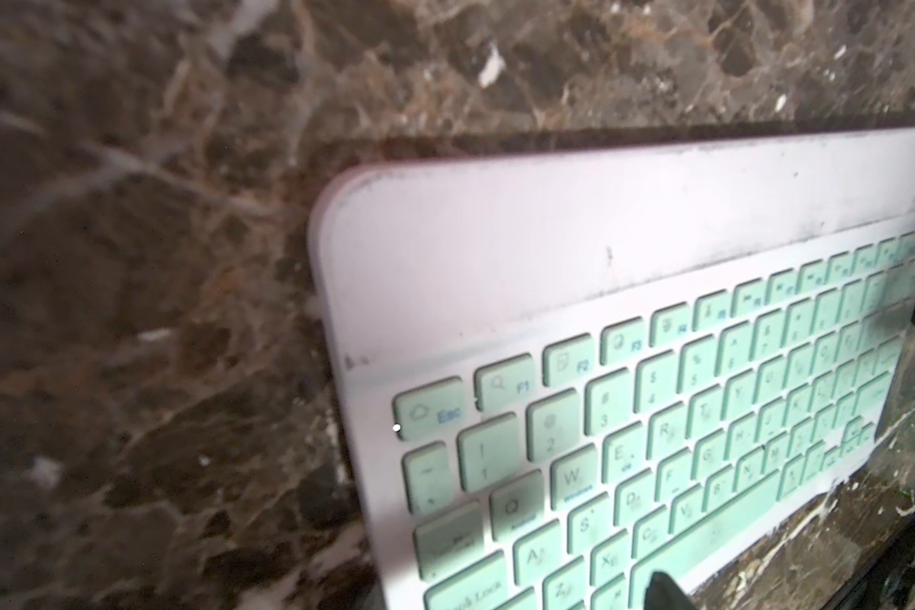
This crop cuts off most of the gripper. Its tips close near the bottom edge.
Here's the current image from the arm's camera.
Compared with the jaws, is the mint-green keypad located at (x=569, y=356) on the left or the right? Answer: To center on the mint-green keypad located at (x=569, y=356), the arm must translate right.
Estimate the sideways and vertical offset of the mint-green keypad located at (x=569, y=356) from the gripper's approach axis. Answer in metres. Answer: To center the mint-green keypad located at (x=569, y=356) on the tool axis, the gripper moves 0.013 metres right and 0.042 metres up.
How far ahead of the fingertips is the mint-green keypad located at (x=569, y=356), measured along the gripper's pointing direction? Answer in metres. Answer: The axial distance from the jaws to the mint-green keypad located at (x=569, y=356) is 0.025 metres.
